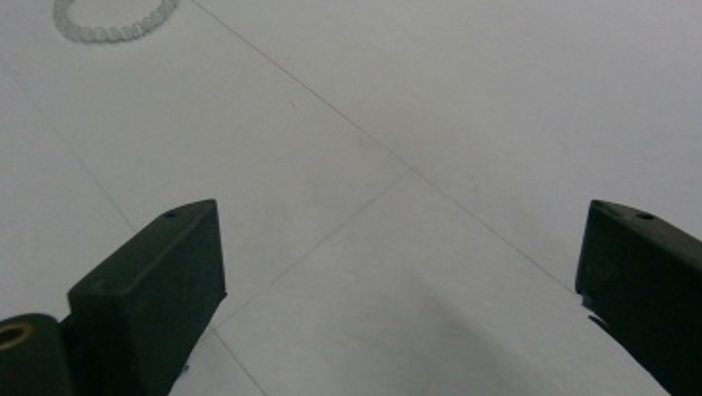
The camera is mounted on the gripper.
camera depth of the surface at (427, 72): 7.9 inches
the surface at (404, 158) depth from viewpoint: 6.7 inches
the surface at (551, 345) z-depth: 5.2 inches
